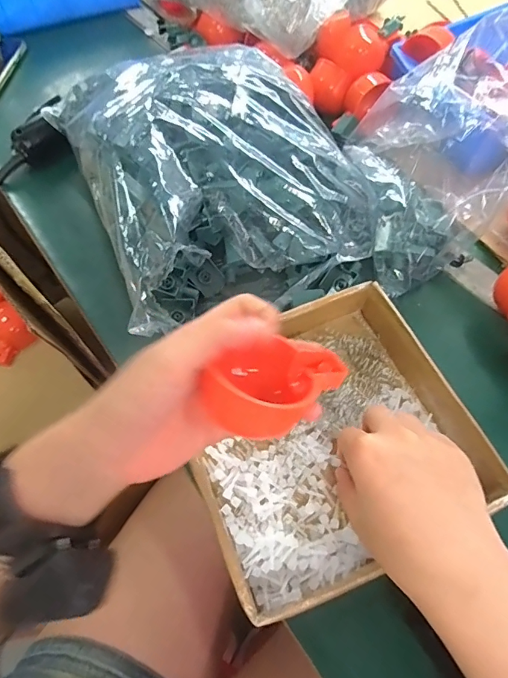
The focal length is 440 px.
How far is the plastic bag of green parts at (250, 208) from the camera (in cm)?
42.7
